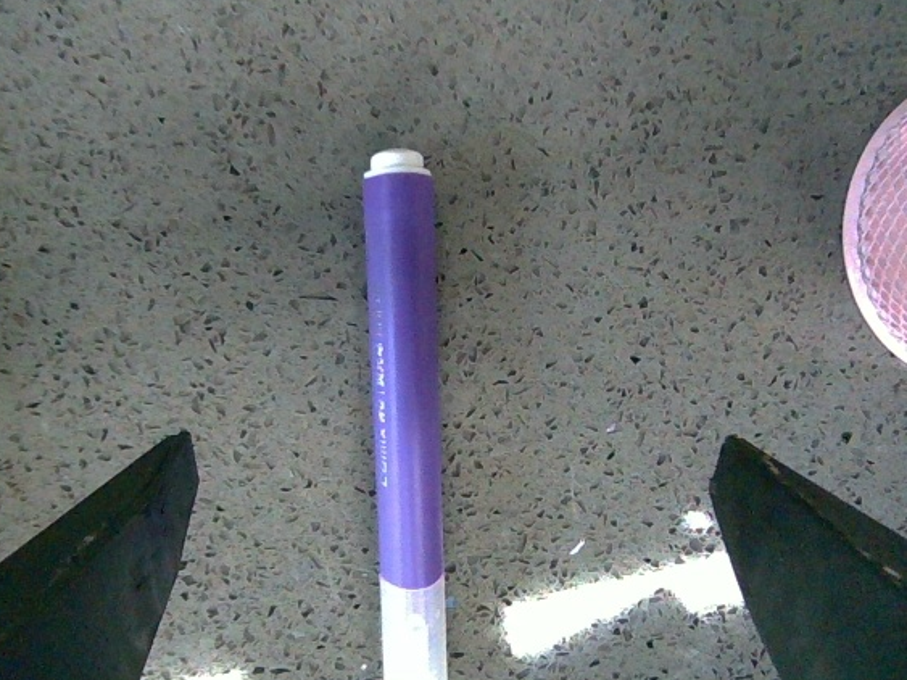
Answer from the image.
1. Compute the distance from the fingertips to the purple pen. Report lengths in millimetres. Roughly is fine.
47 millimeters
